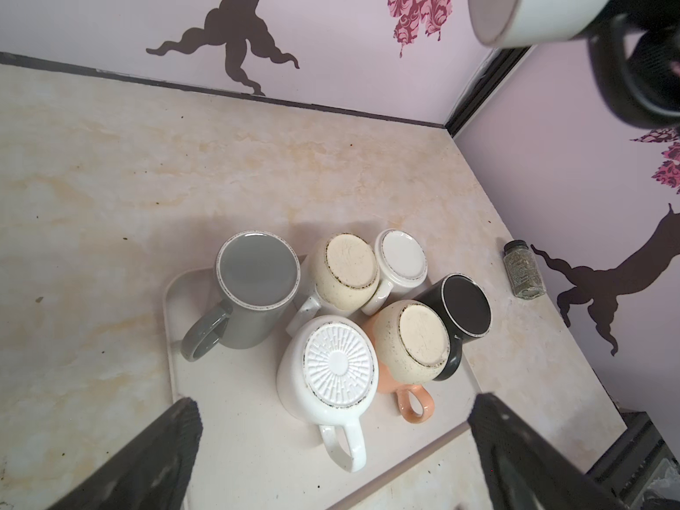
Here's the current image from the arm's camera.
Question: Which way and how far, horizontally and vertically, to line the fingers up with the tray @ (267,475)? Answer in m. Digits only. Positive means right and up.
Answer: [-0.064, -0.226]

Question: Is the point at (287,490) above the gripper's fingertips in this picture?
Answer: no

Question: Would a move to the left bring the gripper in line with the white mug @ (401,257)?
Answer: no

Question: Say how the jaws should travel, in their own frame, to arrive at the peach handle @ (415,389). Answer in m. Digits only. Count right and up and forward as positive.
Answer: [0.096, -0.198, 0.171]

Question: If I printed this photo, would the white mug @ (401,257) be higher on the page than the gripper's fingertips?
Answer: yes

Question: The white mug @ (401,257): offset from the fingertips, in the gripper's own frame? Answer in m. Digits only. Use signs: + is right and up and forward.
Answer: [0.092, -0.092, 0.276]

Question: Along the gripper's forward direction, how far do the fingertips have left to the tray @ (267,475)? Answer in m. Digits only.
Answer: 0.103

